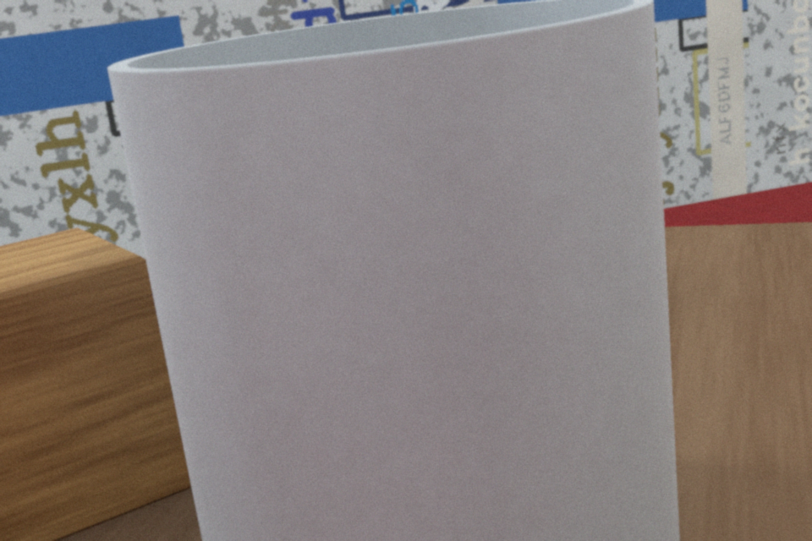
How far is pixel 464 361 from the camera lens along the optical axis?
0.474ft

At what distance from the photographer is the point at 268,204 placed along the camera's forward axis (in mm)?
141

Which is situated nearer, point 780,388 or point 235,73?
point 235,73

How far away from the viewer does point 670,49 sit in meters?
0.69

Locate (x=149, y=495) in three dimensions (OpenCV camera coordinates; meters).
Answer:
(-0.059, 0.052, 0.236)

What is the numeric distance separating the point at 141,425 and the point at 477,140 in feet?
0.42

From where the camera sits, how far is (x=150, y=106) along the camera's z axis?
0.485 feet

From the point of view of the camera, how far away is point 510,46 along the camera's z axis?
0.443 feet

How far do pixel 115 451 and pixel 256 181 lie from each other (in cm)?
11.3

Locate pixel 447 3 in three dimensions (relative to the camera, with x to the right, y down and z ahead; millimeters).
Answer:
(27, -170, 651)

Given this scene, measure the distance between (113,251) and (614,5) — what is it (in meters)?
0.12

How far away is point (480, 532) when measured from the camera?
15.2 cm

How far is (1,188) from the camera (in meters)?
0.62

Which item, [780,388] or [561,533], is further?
[780,388]

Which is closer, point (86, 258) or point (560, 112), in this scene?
point (560, 112)

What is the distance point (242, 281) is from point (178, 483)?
10.9 cm

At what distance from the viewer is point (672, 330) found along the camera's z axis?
0.992 feet
